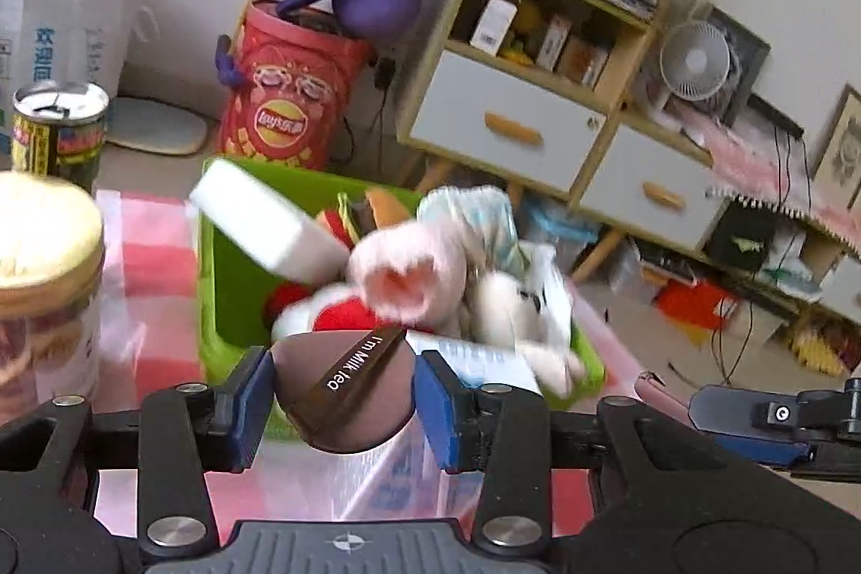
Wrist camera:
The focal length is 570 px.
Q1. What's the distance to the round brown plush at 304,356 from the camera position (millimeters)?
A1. Roughly 160mm.

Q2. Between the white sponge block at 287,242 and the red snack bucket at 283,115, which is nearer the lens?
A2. The white sponge block is closest.

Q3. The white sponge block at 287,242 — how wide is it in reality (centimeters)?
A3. Looks like 3.6cm.

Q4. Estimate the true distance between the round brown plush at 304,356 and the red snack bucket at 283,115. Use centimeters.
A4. Somewhere around 96.9cm.

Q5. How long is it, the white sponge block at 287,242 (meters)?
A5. around 0.093m

